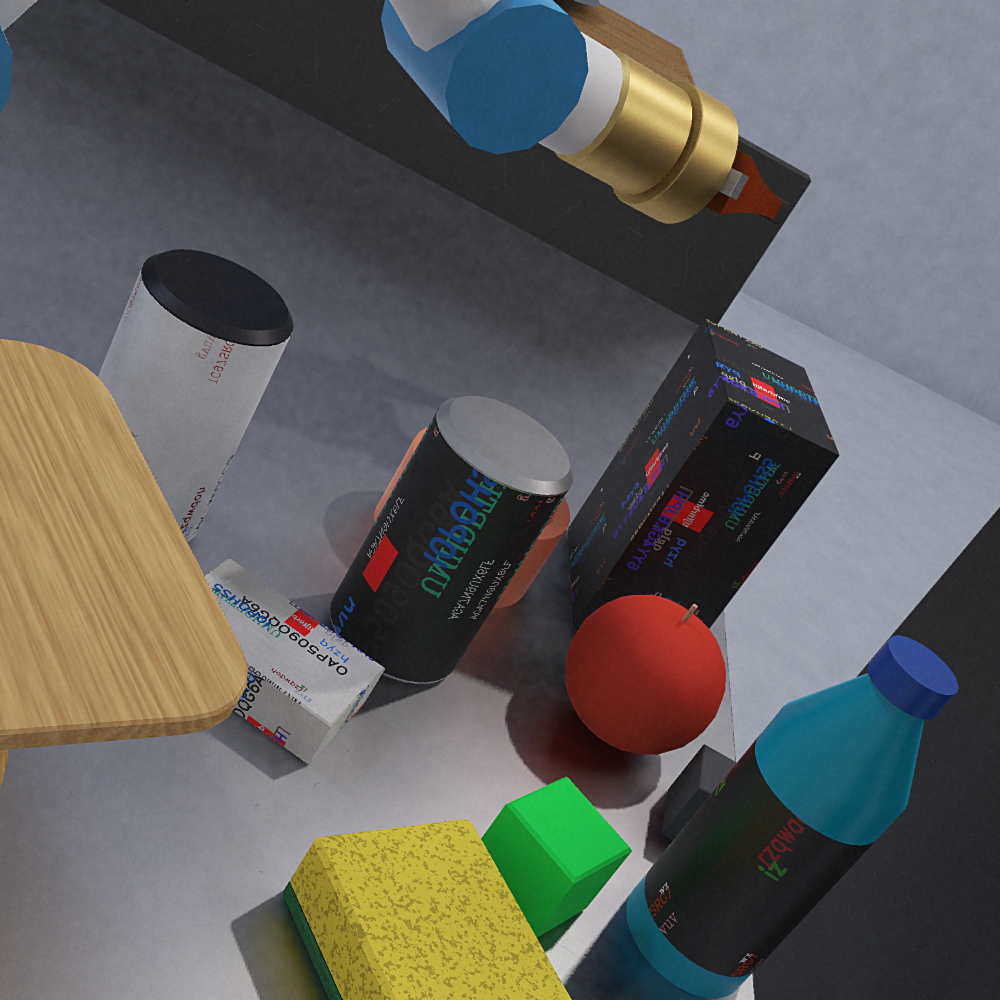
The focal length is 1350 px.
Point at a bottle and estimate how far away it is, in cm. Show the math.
Location: (787, 822)
Opposite edges: (653, 965), (937, 656)
Span in pixels = √((937 - 653)² + (965 - 656)²) = 420 px
Physical span ≈ 17.1 cm
Depth = focal length · physical span / span in pixels = 1350 · 17.1 / 420 = 55.0 cm
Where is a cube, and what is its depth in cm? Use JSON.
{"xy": [554, 853], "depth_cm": 51.0}
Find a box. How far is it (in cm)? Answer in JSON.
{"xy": [291, 665], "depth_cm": 54.8}
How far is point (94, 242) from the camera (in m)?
0.800
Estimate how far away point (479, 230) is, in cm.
113.6
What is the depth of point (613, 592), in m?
0.707
